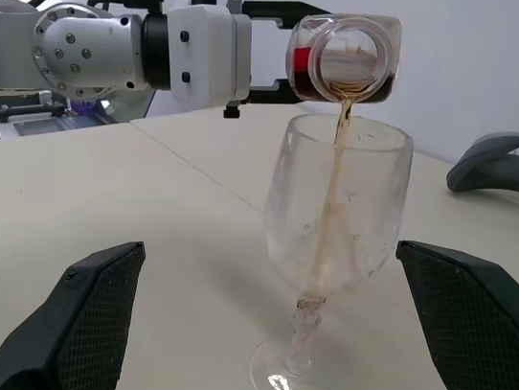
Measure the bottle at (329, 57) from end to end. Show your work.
Physical size ≈ 5.6 cm
Edge pixels: (286, 56), (398, 59)
Size in pixels = √((398 − 286)² + (59 − 56)²) = 112 px
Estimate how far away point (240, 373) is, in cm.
26.4
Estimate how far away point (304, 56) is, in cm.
18.4
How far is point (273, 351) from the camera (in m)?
0.280
